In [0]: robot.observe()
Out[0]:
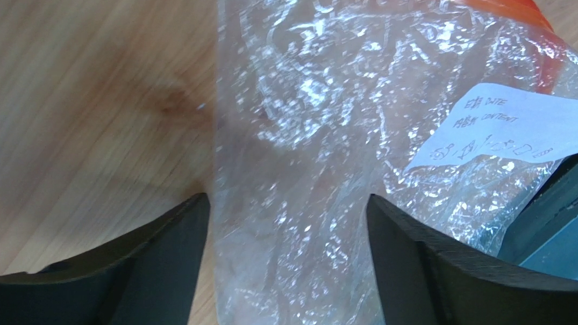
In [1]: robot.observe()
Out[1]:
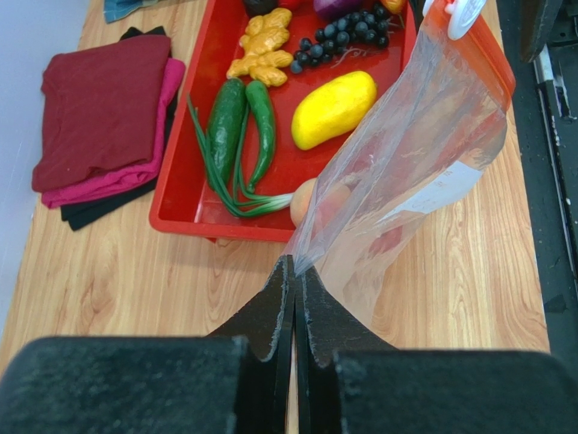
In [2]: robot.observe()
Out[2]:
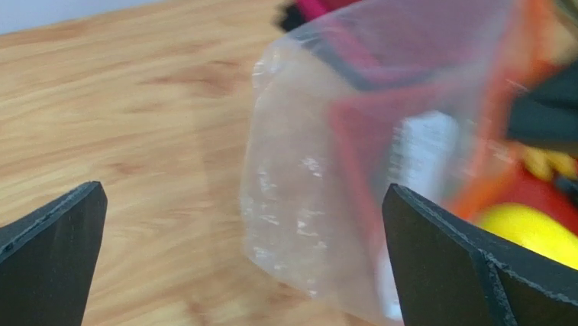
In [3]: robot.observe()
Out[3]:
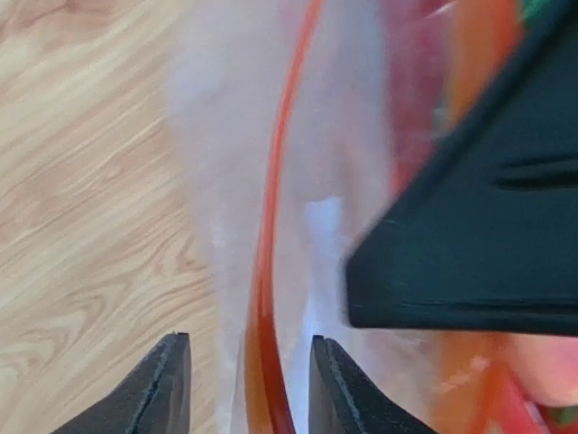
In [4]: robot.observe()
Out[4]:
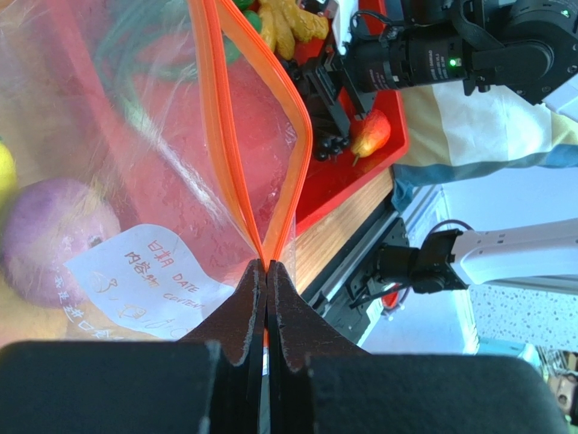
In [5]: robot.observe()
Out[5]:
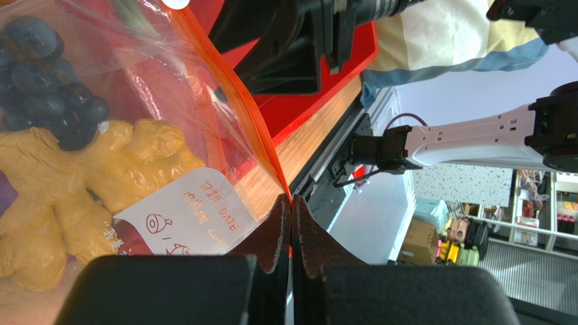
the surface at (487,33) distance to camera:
51.9 centimetres.
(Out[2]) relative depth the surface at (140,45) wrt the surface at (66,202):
51.6 centimetres.
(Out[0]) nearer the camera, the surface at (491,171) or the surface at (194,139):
The surface at (194,139).
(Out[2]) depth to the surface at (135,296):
49.6 centimetres.
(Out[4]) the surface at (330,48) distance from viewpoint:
39.0 centimetres.
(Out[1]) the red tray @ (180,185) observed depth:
50.2 centimetres.
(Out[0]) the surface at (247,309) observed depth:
20.9 centimetres.
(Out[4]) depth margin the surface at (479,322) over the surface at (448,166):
198.8 centimetres.
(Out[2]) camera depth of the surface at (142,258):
51.3 centimetres.
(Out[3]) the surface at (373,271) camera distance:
12.5 centimetres.
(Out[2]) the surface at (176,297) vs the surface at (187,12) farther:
The surface at (187,12).
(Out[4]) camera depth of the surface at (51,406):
2.9 centimetres.
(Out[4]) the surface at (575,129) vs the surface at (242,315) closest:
The surface at (242,315).
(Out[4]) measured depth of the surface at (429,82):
37.8 centimetres.
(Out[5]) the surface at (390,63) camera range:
59.6 centimetres.
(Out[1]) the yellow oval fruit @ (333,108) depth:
47.4 centimetres.
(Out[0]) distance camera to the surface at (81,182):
12.2 centimetres.
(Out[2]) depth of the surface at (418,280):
12.4 centimetres.
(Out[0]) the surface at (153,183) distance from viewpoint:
13.5 centimetres.
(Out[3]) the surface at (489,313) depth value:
11.2 centimetres.
